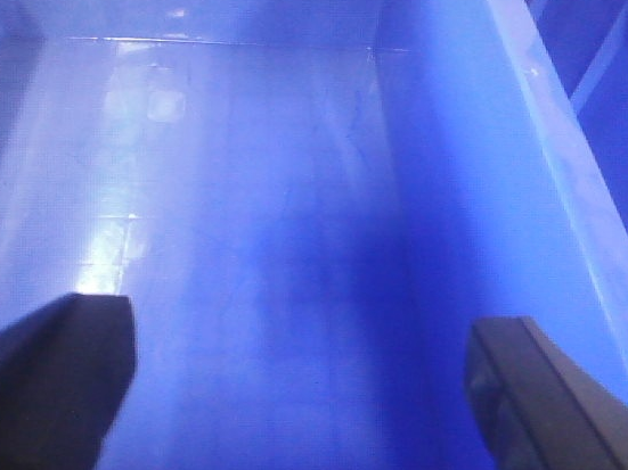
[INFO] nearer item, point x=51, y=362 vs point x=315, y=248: Point x=51, y=362
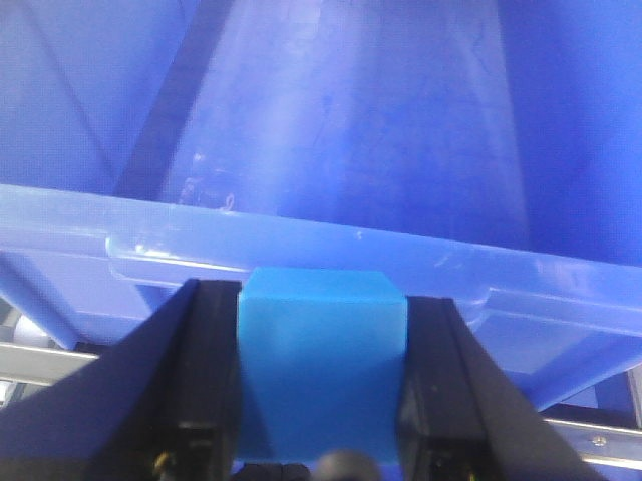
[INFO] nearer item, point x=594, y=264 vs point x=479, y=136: Point x=594, y=264
